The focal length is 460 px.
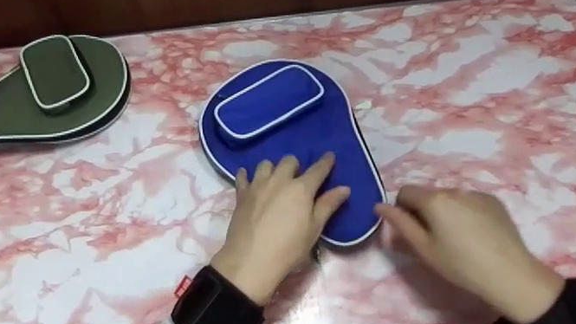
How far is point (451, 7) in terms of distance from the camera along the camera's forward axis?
74.4 cm

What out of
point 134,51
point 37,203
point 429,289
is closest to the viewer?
point 429,289

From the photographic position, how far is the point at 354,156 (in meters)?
0.549

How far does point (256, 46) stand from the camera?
0.709 meters

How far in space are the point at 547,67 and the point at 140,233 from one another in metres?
0.608

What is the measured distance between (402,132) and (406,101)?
0.173 ft

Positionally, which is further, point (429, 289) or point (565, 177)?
point (565, 177)

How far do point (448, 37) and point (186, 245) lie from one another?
0.498m

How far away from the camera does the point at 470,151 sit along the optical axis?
60.8 cm

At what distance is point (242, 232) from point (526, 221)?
13.34 inches

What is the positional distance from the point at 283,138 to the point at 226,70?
18.5cm

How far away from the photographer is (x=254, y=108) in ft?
1.882

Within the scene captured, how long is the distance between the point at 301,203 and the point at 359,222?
0.088 metres

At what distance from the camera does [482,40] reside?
27.81 inches

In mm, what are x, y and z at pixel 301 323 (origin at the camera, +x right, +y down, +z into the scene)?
(13, 167, 502)

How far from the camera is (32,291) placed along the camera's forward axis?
0.519 metres

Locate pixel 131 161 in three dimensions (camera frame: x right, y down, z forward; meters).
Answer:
(-0.210, -0.001, 0.602)

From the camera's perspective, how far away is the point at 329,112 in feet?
1.912

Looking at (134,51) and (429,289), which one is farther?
(134,51)

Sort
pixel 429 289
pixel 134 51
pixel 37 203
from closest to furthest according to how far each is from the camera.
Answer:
pixel 429 289, pixel 37 203, pixel 134 51

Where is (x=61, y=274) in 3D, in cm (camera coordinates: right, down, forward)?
(-26.5, 13.0, 53.0)

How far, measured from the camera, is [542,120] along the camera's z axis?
630mm
